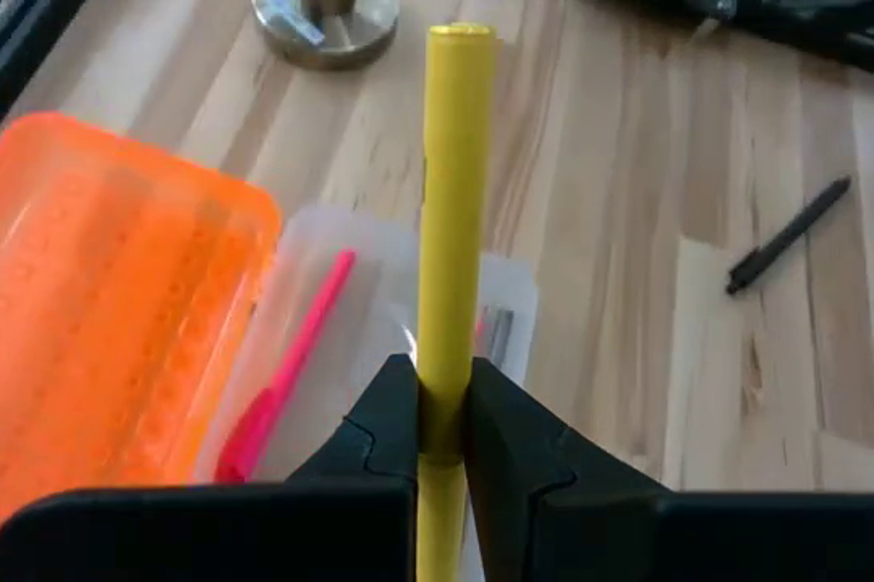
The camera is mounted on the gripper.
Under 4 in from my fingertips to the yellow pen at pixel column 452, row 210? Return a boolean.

True

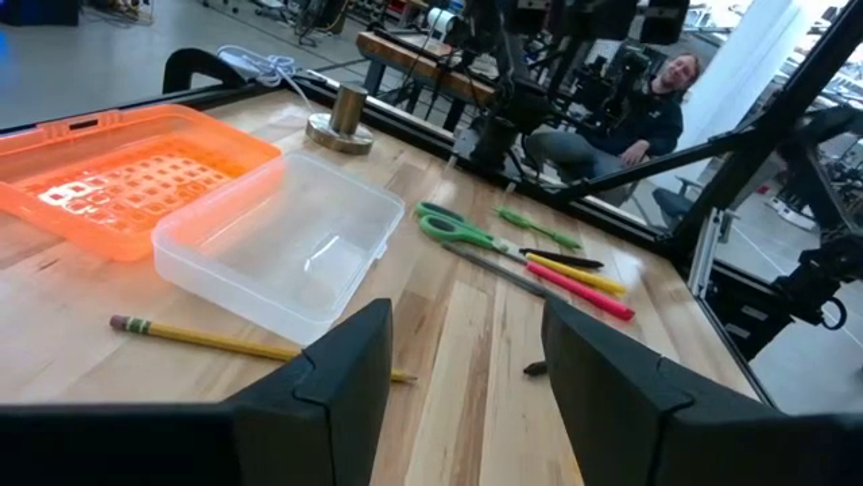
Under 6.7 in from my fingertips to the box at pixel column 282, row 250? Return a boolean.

False

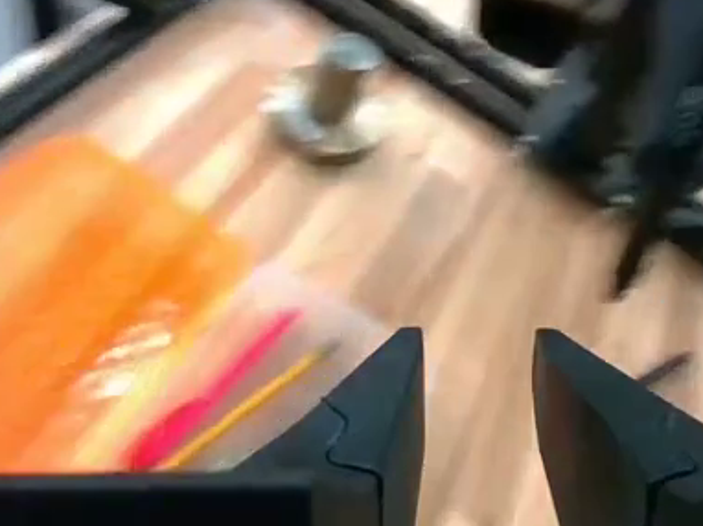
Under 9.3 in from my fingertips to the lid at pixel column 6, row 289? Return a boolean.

False

